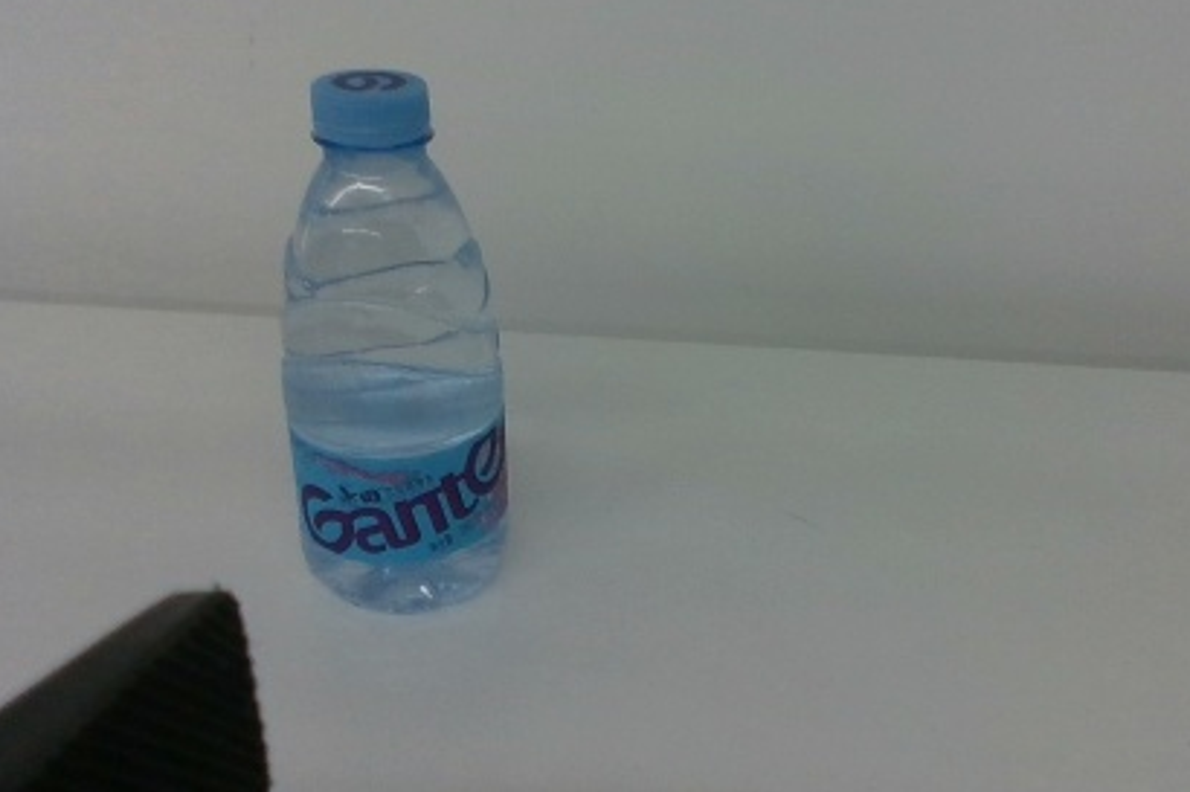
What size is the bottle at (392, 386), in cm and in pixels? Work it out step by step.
Real size ≈ 17.1 cm
Edge pixels: (364, 69), (413, 610)
Size in the image = √((413 - 364)² + (610 - 69)²) = 543 px
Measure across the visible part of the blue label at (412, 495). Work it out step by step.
Real size ≈ 6.5 cm
Edge pixels: (301, 503), (507, 489)
Size in the image = √((507 - 301)² + (503 - 489)²) = 206 px
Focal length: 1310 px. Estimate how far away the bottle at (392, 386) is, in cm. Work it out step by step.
Depth = focal length · real size / size in the image = 1310 · 17.1 / 543 = 41.3 cm
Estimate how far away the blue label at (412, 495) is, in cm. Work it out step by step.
Depth = focal length · real size / size in the image = 1310 · 6.5 / 206 = 41.3 cm
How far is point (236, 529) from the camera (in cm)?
46.4
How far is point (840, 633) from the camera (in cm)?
43.3
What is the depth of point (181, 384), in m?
0.556
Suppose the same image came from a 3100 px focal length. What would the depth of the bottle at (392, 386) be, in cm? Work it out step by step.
Depth = focal length · real size / size in the image = 3100 · 17.1 / 543 = 97.6 cm
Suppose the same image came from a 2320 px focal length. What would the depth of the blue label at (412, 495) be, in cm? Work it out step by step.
Depth = focal length · real size / size in the image = 2320 · 6.5 / 206 = 73.2 cm
